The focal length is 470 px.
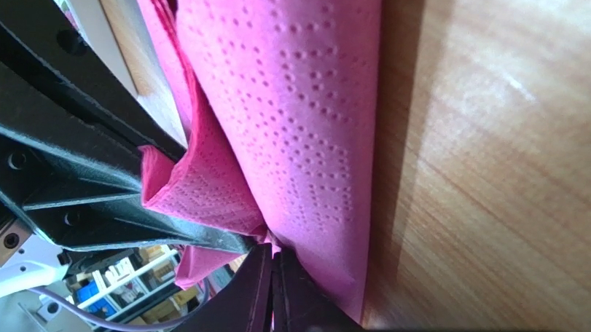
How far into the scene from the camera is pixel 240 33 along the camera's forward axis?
6.1 cm

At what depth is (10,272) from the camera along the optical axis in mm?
444

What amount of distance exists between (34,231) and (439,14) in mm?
168

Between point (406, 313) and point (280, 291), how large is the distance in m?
0.028

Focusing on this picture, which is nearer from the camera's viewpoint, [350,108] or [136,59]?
[350,108]

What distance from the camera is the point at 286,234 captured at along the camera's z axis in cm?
10.9

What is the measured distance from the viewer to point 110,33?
28.0cm

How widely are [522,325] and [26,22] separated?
14.3cm

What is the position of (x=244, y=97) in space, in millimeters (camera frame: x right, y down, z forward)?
(-8, -10, 73)

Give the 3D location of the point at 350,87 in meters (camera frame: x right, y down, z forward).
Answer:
(0.007, -0.010, 0.061)

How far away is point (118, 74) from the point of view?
31.1cm

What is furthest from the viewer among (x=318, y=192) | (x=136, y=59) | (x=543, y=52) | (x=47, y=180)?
(x=136, y=59)

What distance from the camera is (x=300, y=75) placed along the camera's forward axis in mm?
62

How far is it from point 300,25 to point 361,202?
3.7cm

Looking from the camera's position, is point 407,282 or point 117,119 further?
point 117,119

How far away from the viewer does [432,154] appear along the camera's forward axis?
59 mm

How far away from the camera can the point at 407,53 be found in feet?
0.177

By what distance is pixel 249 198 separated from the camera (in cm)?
12.0

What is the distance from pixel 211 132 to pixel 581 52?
77 mm

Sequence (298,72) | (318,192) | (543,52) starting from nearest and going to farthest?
(543,52) < (298,72) < (318,192)

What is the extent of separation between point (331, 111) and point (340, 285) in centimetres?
5.8

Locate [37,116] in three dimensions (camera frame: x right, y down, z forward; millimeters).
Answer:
(-72, -14, 128)

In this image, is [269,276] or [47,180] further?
[47,180]
